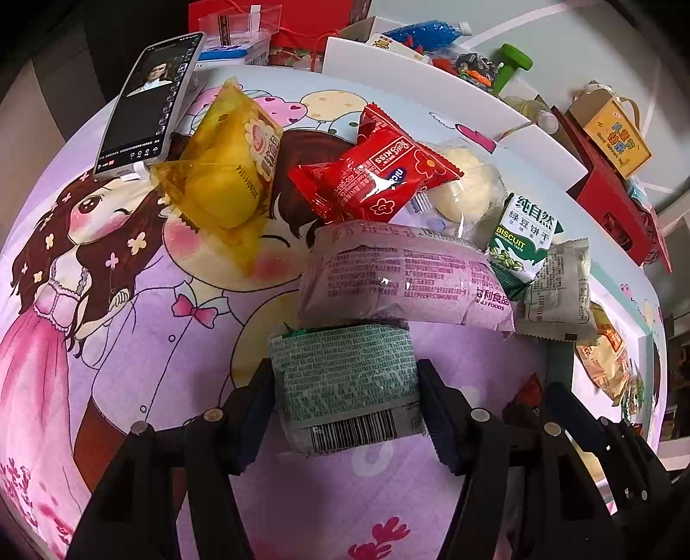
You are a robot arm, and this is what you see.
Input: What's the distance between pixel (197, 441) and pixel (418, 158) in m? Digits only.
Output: 0.155
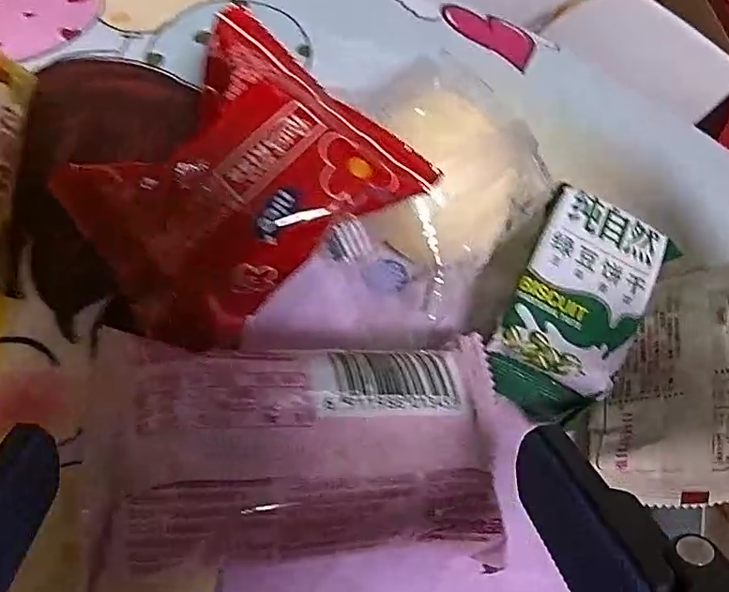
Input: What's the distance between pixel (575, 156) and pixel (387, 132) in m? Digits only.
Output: 0.133
